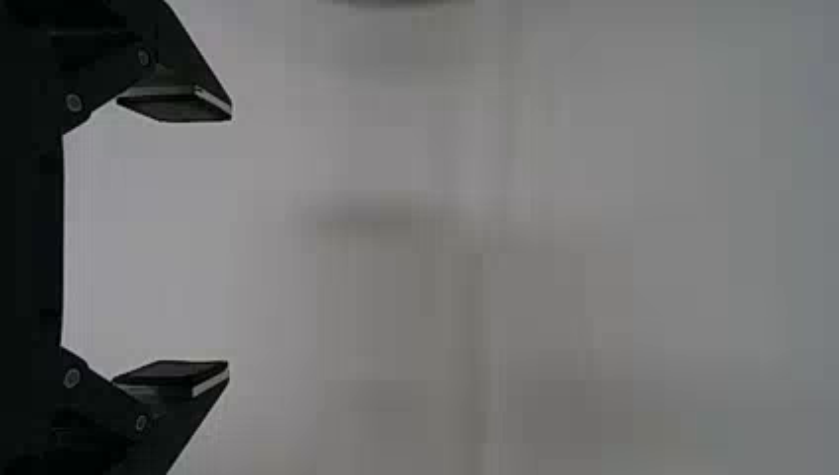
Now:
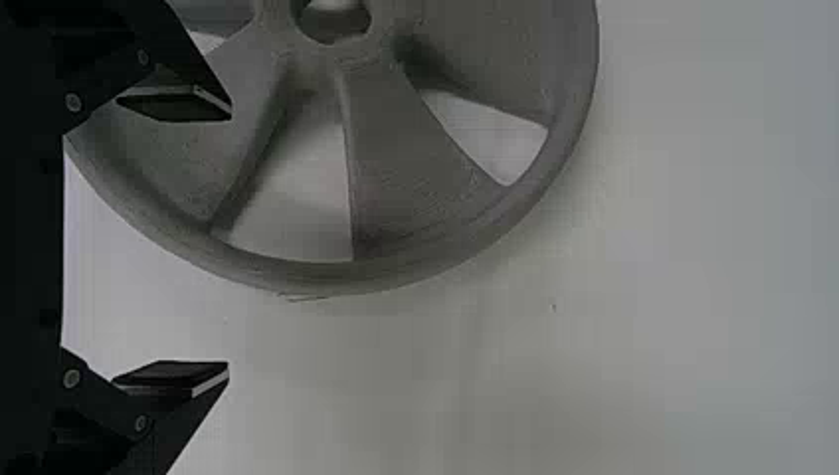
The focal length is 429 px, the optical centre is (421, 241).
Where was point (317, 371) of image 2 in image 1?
[365, 63]
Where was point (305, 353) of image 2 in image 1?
[352, 48]
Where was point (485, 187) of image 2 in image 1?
out of view
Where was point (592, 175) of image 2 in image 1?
out of view
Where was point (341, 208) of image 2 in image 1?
out of view
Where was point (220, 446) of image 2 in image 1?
[282, 135]
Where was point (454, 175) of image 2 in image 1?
out of view
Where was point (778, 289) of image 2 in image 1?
out of view
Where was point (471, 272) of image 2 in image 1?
out of view
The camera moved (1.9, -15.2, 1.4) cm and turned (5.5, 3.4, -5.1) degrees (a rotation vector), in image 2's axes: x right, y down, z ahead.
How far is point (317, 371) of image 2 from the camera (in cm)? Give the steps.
Same point in image 1: (365, 63)
Lens distortion: small
Corrected for the turn = (365, 63) rotated by (-5.5, -3.4, 5.1) degrees = (355, 103)
Shift in y = 103 − 371 = -268 px
Pixels from centre = 103 − 241 = -138 px
Depth = (focal length × move down − pixels from centre × move ahead) / shift = (429 × (-15.2) − (-138) × 1.4) / (-268) = (-6520.8 − (-193.2)) / (-268) = -6327.6 / (-268) = 23.6 cm
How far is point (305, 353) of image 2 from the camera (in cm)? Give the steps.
Same point in image 1: (352, 48)
Lens distortion: small
Corrected for the turn = (352, 48) rotated by (-5.5, -3.4, 5.1) degrees = (344, 88)
Shift in y = 88 − 353 = -265 px
Pixels from centre = 88 − 241 = -153 px
Depth = (focal length × move down − pixels from centre × move ahead) / shift = (429 × (-15.2) − (-153) × 1.4) / (-265) = (-6520.8 − (-214.2)) / (-265) = -6306.6 / (-265) = 23.8 cm
